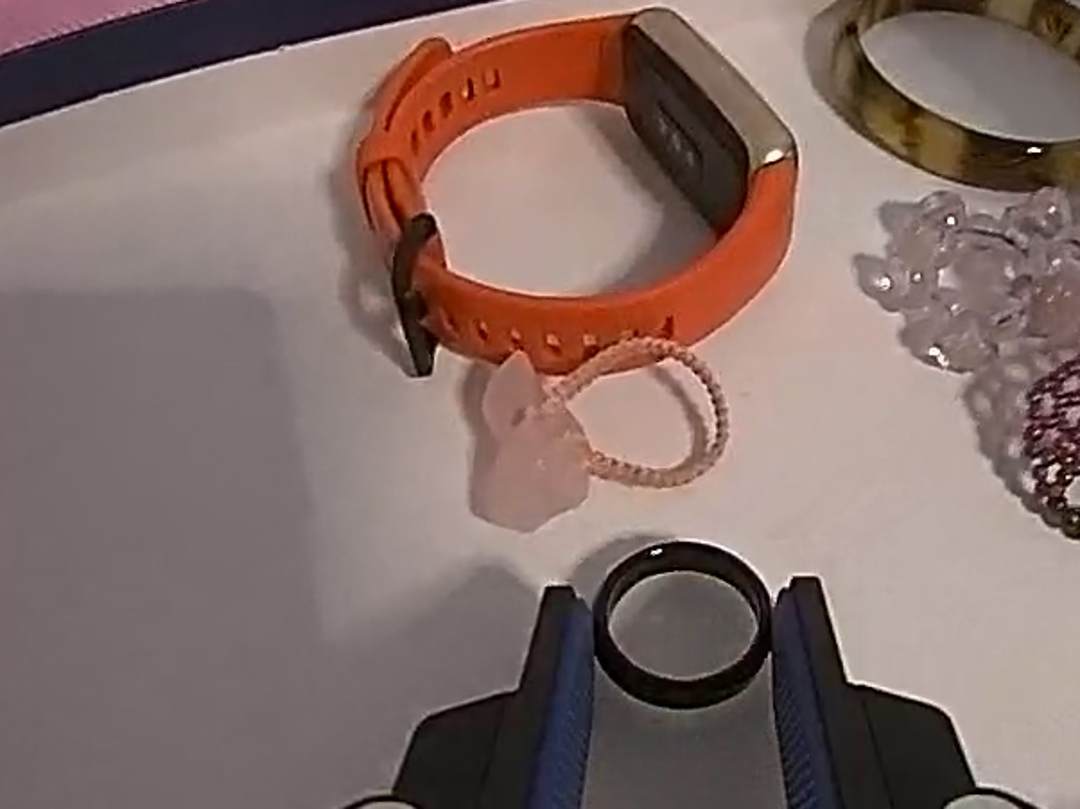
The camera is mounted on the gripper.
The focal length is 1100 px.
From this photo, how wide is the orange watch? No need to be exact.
62 mm
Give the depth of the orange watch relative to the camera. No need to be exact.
165 mm
